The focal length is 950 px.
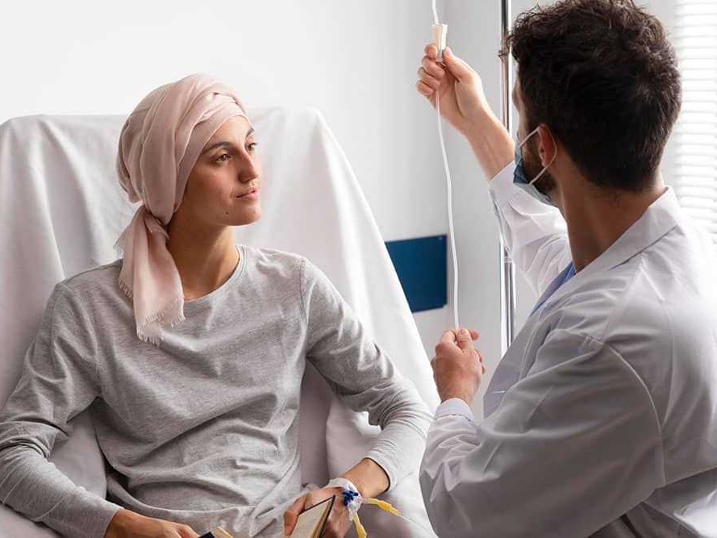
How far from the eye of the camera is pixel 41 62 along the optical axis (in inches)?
91.2

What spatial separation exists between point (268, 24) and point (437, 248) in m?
0.97

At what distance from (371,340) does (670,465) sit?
861mm

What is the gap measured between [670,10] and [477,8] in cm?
67

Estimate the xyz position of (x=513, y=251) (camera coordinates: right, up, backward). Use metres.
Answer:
(0.29, 0.03, -1.77)

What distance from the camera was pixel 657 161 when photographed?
1.20 meters

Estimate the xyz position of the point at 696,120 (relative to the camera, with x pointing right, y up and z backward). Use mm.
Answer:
(902, 396, -2529)

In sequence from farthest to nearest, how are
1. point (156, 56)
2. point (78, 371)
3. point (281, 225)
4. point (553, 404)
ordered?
point (156, 56) → point (281, 225) → point (78, 371) → point (553, 404)

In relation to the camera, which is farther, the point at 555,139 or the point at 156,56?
the point at 156,56

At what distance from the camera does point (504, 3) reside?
82.9 inches

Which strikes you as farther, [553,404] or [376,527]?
[376,527]

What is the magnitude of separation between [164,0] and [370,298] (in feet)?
3.35

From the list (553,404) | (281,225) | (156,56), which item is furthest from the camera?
(156,56)

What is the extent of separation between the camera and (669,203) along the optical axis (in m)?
1.21

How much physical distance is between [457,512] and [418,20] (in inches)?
84.0

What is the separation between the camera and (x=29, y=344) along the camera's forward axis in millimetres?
1764

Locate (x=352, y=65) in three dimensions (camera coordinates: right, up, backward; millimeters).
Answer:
(-17, 628, -2924)

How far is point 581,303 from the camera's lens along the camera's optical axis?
1.16 meters

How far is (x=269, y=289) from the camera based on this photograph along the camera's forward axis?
1.82 metres

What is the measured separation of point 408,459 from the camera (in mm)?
1754

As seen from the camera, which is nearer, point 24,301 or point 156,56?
point 24,301

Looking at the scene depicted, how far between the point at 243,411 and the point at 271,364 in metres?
0.10

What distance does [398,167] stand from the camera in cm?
309
